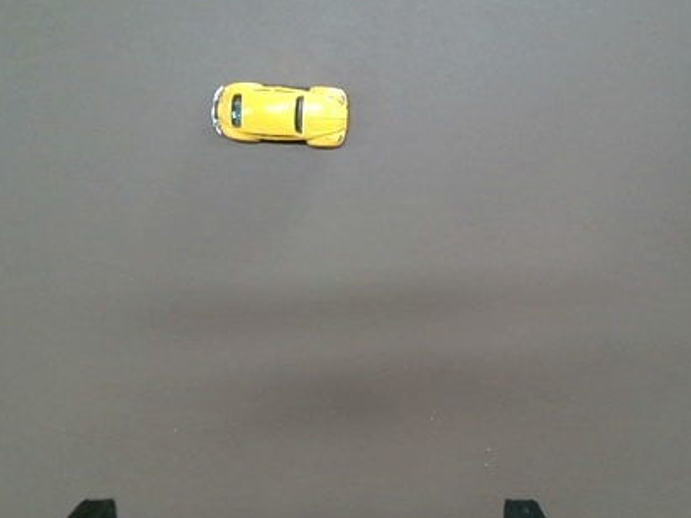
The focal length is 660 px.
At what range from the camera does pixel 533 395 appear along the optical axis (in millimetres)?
591

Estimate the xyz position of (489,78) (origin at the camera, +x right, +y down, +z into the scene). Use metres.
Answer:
(0.119, -0.150, 0.543)

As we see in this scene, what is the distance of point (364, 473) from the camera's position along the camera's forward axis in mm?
607

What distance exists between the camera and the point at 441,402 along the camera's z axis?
1.947ft

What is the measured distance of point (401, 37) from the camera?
53.9 centimetres

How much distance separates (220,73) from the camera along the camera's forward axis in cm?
54.8

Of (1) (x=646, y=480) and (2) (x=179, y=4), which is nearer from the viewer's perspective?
(2) (x=179, y=4)

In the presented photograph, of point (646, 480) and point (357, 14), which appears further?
point (646, 480)

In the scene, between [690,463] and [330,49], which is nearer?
[330,49]

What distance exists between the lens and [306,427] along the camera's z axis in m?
0.600

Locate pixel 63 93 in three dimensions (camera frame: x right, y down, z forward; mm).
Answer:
(-237, -139, 552)

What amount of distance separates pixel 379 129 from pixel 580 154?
172mm

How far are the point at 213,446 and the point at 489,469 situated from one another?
0.257 meters

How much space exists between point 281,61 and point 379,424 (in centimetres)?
33.1

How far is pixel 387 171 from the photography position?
1.834 ft

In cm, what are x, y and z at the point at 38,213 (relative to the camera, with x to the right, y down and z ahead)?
(-26.7, -4.0, 57.1)

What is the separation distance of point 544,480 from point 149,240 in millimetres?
422

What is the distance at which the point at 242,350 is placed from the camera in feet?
1.932

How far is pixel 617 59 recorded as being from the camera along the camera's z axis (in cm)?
53.8

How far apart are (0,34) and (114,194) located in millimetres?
159

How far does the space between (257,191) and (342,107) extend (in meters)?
0.103
